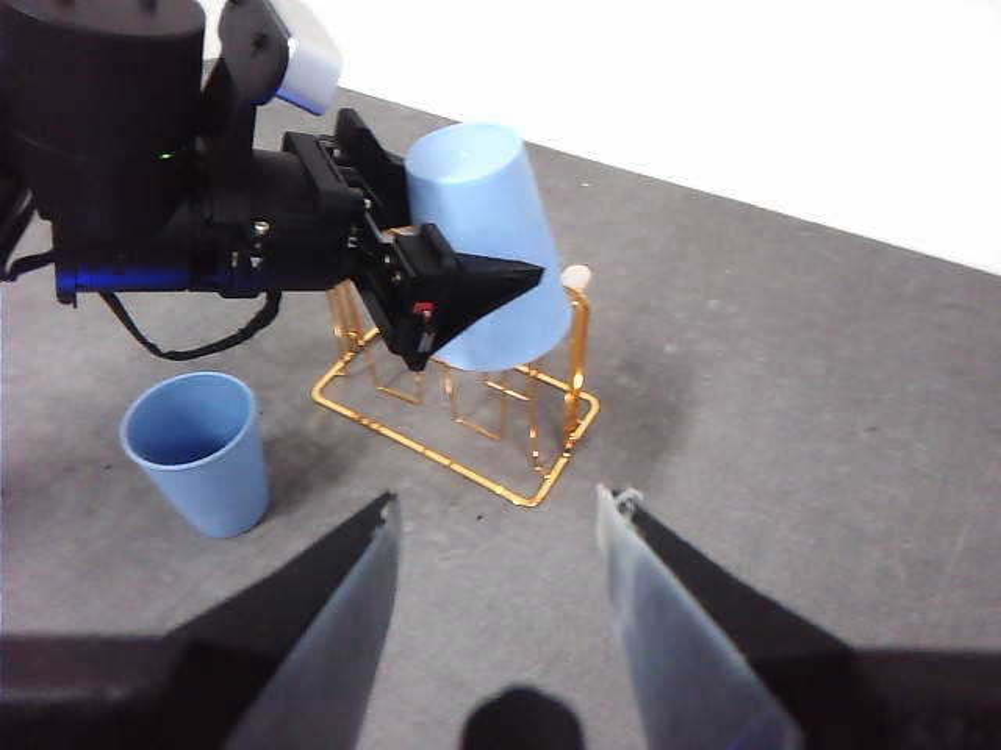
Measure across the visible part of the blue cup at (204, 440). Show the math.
Real span ≈ 11.7 cm
Endpoints: (156, 386), (265, 508)
Span in the image = √((265 − 156)² + (508 − 386)²) = 164 px
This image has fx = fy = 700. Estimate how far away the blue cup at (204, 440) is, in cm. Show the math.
Depth = focal length × real span ÷ span in the image = 700 × 11.7 ÷ 164 = 49.9 cm
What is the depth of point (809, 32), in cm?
68.2
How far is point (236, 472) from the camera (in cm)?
47.2
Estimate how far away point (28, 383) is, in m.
0.614
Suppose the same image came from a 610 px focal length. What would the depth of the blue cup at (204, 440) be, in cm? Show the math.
Depth = focal length × real span ÷ span in the image = 610 × 11.7 ÷ 164 = 43.5 cm
